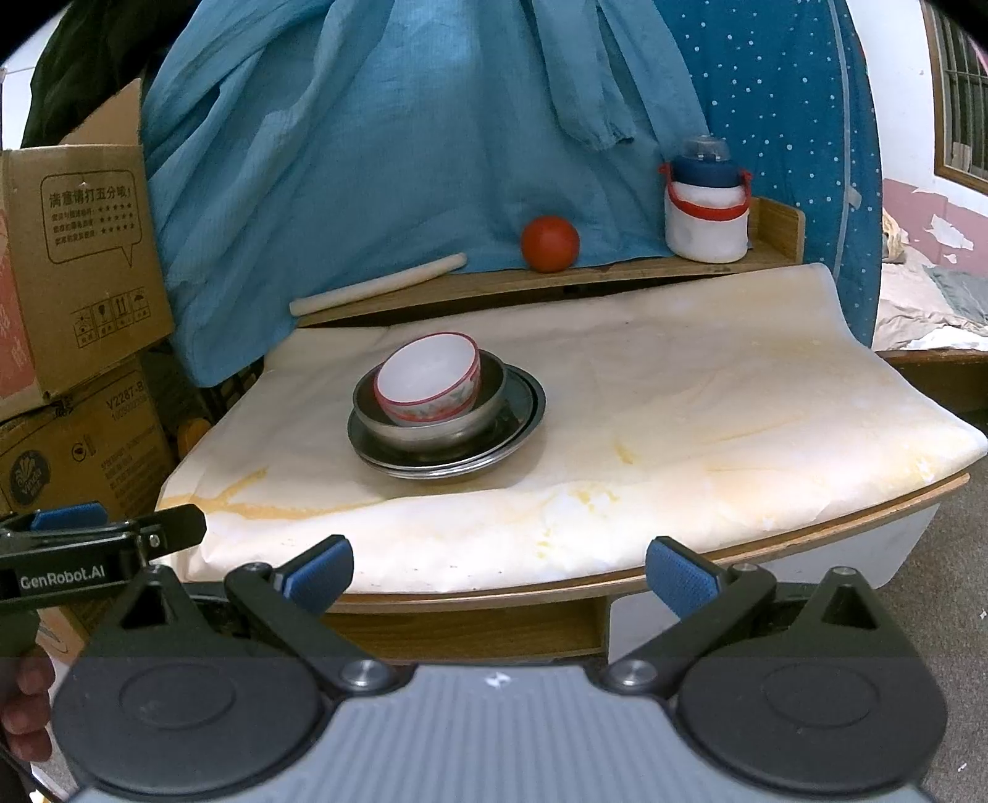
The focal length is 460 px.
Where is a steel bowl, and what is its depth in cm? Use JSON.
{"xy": [431, 431], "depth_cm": 33.1}
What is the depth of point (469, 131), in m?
0.504
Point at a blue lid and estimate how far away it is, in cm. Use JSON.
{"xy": [706, 173], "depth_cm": 45.4}
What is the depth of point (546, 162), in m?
0.498
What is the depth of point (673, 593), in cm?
10.5
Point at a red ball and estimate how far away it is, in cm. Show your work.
Position in the image: (549, 243)
Edges: (520, 244), (580, 244)
Span in the image = 580 − 520 = 60 px
Physical span ≈ 7.2 cm
Distance = focal length × physical span / span in the image = 460 × 7.2 / 60 = 55.2 cm
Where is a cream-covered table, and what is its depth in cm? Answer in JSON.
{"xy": [679, 402], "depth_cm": 40.0}
